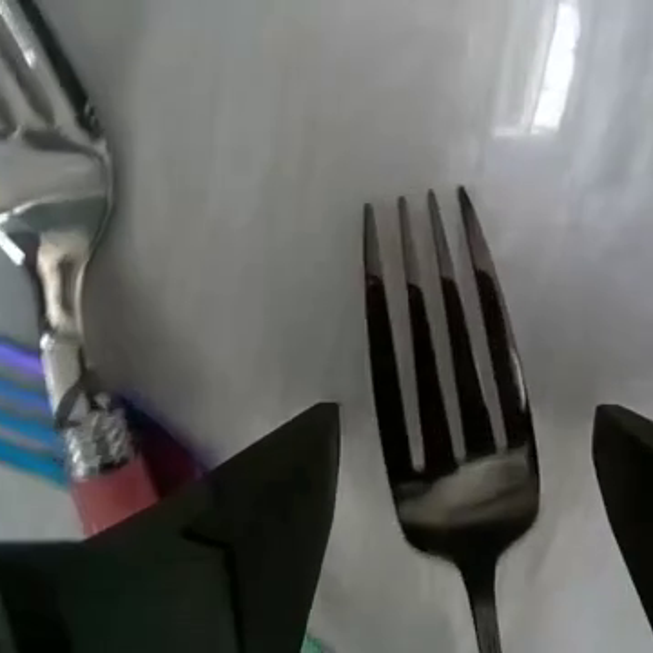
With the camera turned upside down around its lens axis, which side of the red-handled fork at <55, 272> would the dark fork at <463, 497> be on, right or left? left
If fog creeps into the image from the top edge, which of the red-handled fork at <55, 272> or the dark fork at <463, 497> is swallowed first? the red-handled fork
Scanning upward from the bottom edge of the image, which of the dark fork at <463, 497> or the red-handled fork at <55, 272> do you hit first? the dark fork
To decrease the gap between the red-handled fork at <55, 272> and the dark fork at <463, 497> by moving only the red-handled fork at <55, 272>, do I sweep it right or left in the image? right
